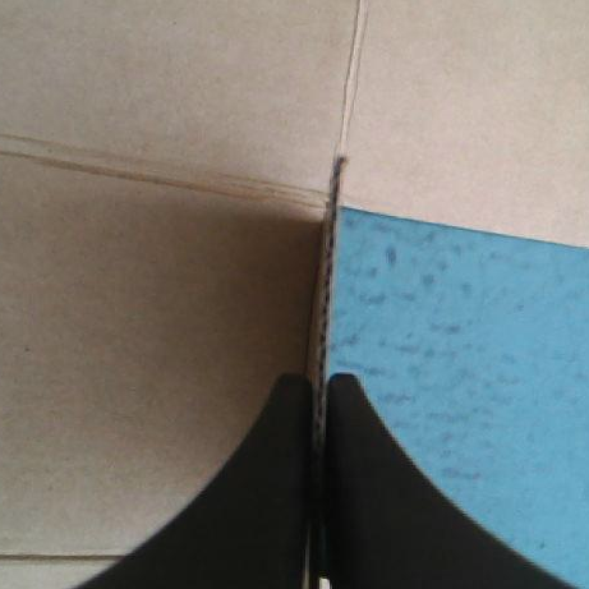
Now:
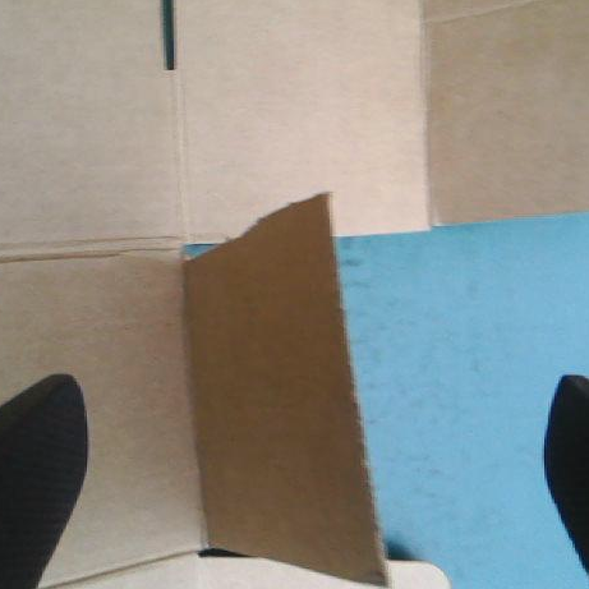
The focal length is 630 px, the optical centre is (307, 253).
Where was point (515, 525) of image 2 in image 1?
out of view
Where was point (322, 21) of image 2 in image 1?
out of view
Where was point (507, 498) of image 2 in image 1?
out of view
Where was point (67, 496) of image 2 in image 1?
on the gripper
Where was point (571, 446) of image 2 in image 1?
on the gripper
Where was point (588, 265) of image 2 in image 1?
out of view
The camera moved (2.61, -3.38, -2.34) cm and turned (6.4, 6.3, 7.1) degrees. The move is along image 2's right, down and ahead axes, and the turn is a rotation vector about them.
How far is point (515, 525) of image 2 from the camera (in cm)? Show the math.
Same point in image 1: out of view, so can't triangulate
Depth ≈ 28.2 cm
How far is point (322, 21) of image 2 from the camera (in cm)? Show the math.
Same point in image 1: out of view, so can't triangulate
Depth ≈ 24.5 cm
